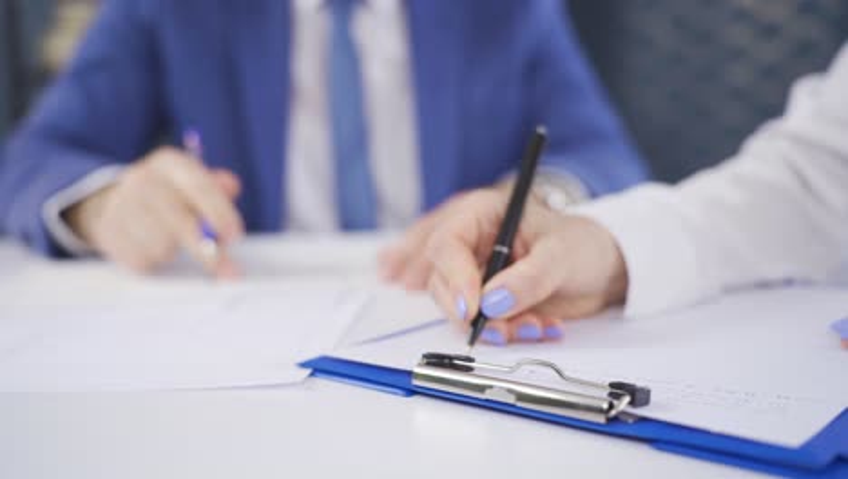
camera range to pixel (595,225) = 70.2 centimeters
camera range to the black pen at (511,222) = 67.7 centimeters
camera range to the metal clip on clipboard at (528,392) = 54.0 centimeters
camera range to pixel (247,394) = 57.2 centimeters
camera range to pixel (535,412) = 53.9 centimeters
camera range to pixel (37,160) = 98.7 centimeters
